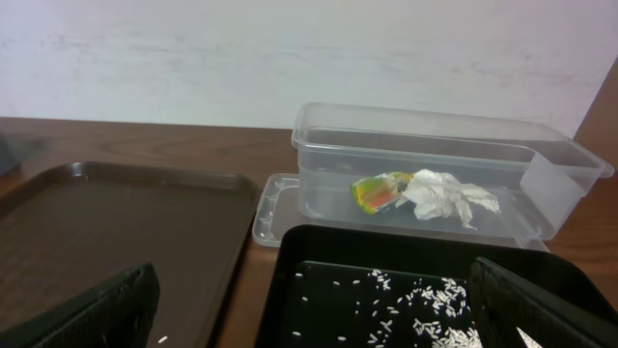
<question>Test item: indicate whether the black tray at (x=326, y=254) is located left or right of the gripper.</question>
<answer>right</answer>
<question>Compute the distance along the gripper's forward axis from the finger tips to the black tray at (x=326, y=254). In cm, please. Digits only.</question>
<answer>18.3</answer>
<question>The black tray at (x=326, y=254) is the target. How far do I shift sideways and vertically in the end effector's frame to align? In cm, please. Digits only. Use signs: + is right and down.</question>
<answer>(2.0, 13.7)</answer>
